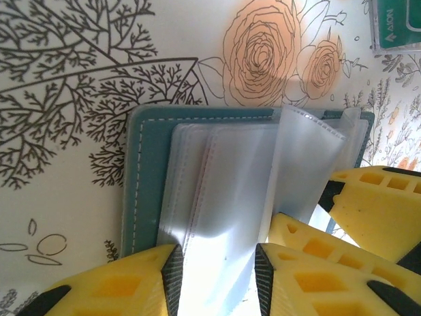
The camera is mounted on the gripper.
Could you estimate how far the teal card seen at (402, 21) is from the camera? Answer: Approx. 12.5 centimeters.
Can you estimate how far the card holder seen at (146, 171) is from the teal card seen at (402, 21)? Answer: Approx. 13.9 centimeters.
Based on this photo, what's the distance between the spot at (409, 181) and the spot at (315, 274)? Answer: Approx. 9.6 centimeters.
Okay, the spot at (181, 174) versus the spot at (339, 68): which one's closer to the camera? Answer: The spot at (181, 174).
